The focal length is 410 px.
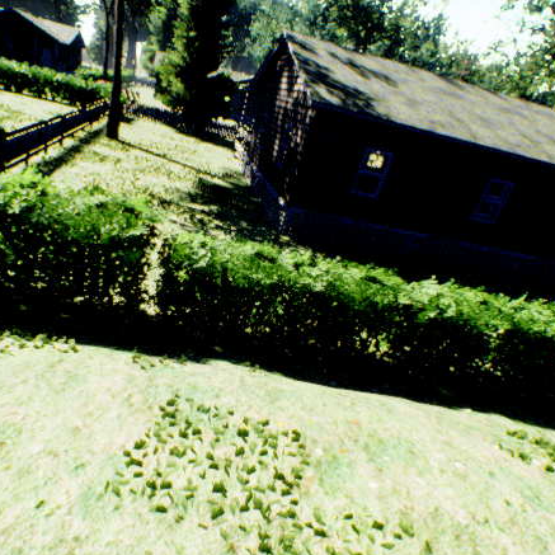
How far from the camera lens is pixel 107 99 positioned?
30101mm

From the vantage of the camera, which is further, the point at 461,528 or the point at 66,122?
the point at 66,122

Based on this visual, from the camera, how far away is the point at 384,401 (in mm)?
5682

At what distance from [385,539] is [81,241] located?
5.47 meters

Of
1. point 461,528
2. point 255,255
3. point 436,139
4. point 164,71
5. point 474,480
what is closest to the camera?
point 461,528

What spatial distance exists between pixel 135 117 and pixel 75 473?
38.0 metres

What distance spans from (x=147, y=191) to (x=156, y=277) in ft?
24.4

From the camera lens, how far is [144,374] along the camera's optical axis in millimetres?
5083

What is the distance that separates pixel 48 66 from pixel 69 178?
181 feet

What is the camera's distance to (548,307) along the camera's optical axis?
9024 millimetres

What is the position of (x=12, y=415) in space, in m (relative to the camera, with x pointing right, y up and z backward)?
(-2.57, -1.34, -3.63)

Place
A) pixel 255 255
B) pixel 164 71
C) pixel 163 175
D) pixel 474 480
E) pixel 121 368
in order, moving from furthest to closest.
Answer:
pixel 164 71, pixel 163 175, pixel 255 255, pixel 121 368, pixel 474 480

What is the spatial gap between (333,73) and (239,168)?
11.9 metres

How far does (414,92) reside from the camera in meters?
15.8

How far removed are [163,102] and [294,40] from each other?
2220 cm

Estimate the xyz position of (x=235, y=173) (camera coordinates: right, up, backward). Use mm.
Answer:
(-2547, 5997, -23643)

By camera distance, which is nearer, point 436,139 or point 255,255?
point 255,255

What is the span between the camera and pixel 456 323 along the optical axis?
25.1ft

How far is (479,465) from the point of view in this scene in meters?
4.45

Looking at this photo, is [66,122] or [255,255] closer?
[255,255]

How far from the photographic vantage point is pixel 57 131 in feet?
59.1

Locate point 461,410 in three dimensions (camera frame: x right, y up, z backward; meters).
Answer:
(3.17, -2.35, -7.39)

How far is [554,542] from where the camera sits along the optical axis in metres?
3.53
